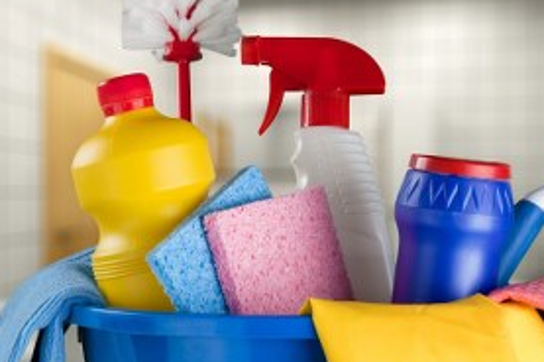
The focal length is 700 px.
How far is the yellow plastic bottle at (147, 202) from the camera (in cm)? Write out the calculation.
Edges: (172, 117), (109, 306)
True span ≈ 8.3 cm
Apparent span = √((172 − 109)² + (306 − 117)²) = 199 px
Depth = focal length × true span / apparent span = 700 × 8.3 / 199 = 29.2 cm
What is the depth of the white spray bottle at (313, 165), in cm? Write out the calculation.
Edges: (343, 40), (354, 299)
True span ≈ 13.2 cm
Apparent span = √((354 − 343)² + (299 − 40)²) = 259 px
Depth = focal length × true span / apparent span = 700 × 13.2 / 259 = 35.7 cm
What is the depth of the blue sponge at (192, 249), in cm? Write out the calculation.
Edges: (165, 293), (273, 194)
True span ≈ 5.9 cm
Apparent span = √((273 − 165)² + (293 − 194)²) = 147 px
Depth = focal length × true span / apparent span = 700 × 5.9 / 147 = 28.1 cm
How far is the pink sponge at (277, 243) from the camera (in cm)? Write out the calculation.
Edges: (217, 274), (338, 242)
True span ≈ 5.5 cm
Apparent span = √((338 − 217)² + (274 − 242)²) = 125 px
Depth = focal length × true span / apparent span = 700 × 5.5 / 125 = 30.8 cm
